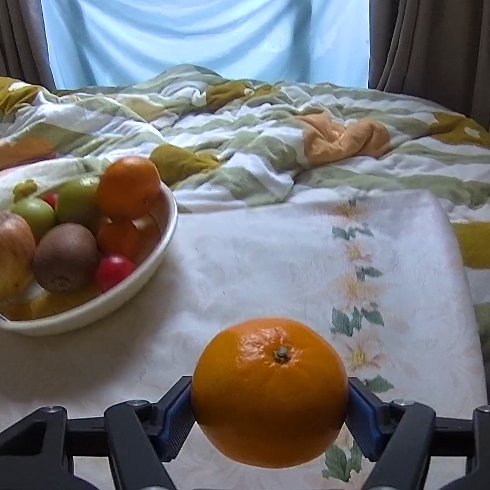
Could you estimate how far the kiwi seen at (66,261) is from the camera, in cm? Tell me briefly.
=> Approximately 25.4 centimeters.
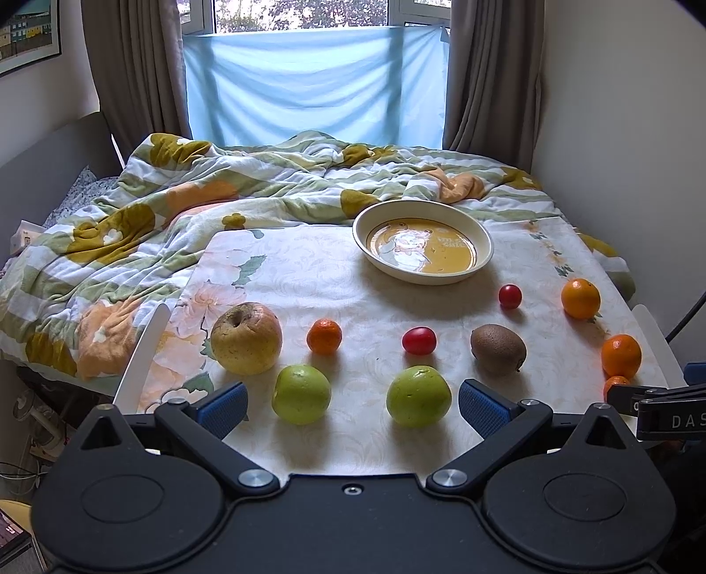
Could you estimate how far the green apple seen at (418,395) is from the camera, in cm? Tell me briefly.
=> Approximately 25.1 centimeters.
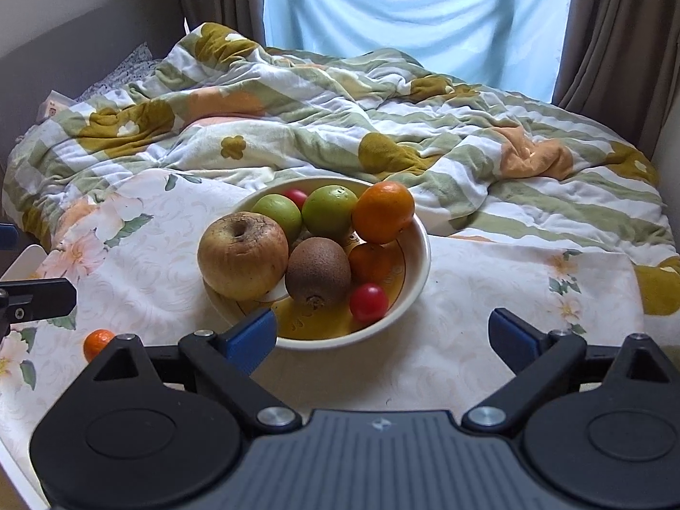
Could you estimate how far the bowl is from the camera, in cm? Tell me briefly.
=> Approximately 29.1 centimeters.
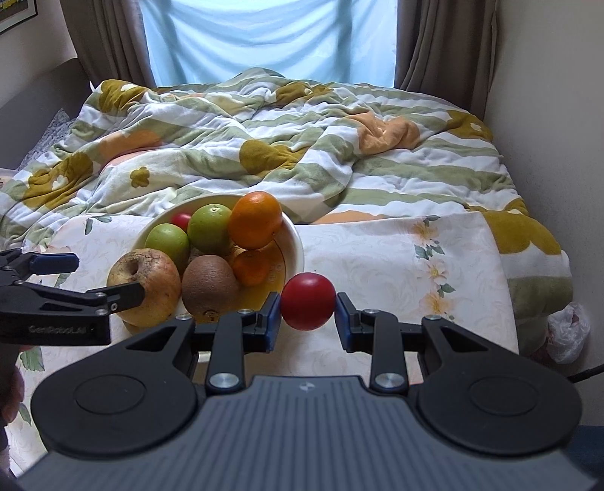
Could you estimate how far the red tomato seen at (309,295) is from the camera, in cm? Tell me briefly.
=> Approximately 13.0 centimeters.
